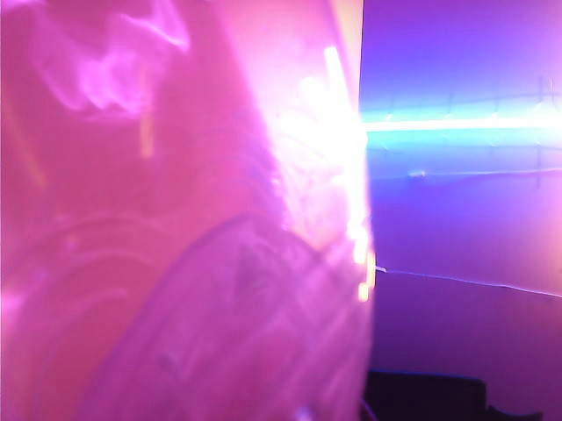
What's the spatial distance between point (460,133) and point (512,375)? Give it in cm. 94.8 centimetres
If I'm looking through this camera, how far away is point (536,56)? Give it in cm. 145.0 centimetres
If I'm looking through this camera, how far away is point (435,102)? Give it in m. 1.601 metres
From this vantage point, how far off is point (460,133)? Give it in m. 1.576 metres
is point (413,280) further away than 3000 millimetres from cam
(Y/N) N
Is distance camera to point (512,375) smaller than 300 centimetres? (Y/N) Y
